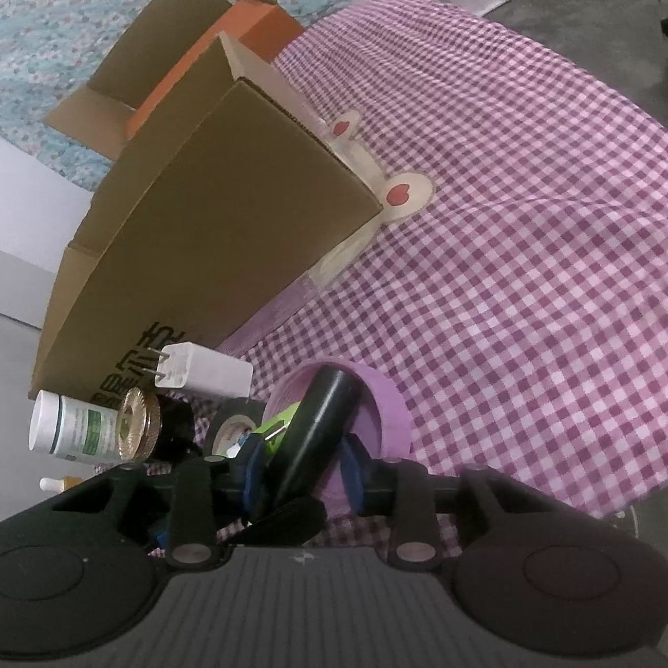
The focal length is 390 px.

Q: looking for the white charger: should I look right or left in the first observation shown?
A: left
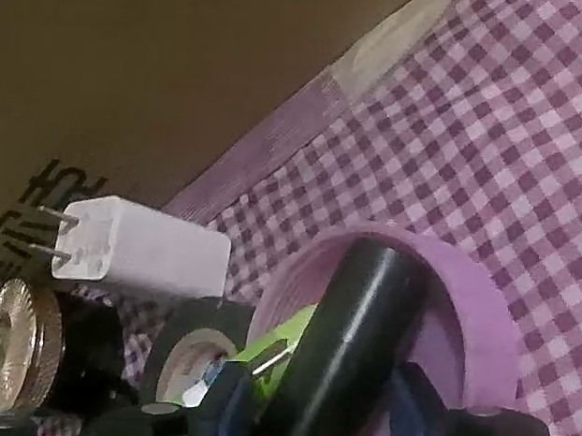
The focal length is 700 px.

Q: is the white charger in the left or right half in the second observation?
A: left
